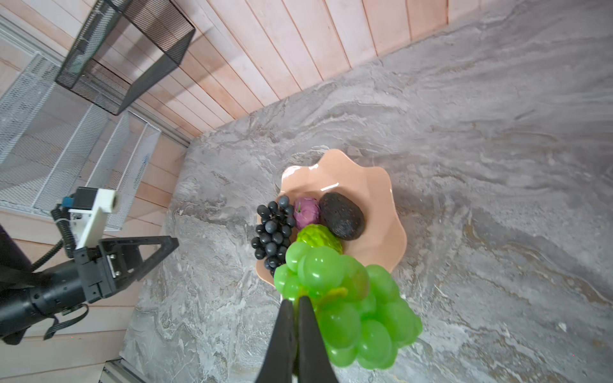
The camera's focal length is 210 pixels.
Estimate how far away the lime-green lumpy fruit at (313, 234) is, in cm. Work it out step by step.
Physical size ≈ 6.5 cm
Opposite edges: (299, 231), (340, 242)
Size in pixels = √((340 − 299)² + (242 − 231)²) = 42 px
Depth = focal length × physical size ÷ size in pixels = 210 × 6.5 ÷ 42 = 32.5 cm
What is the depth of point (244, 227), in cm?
51.9
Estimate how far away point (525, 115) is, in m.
0.292
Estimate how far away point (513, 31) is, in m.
0.340
